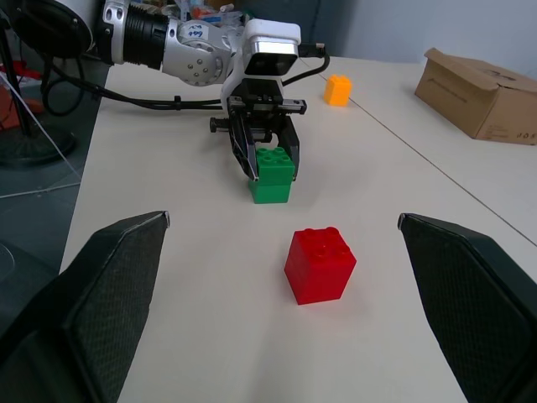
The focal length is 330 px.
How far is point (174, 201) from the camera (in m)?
0.28
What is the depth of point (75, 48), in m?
0.31
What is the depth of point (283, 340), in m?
0.19
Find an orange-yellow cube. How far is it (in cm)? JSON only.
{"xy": [338, 86], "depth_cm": 51.4}
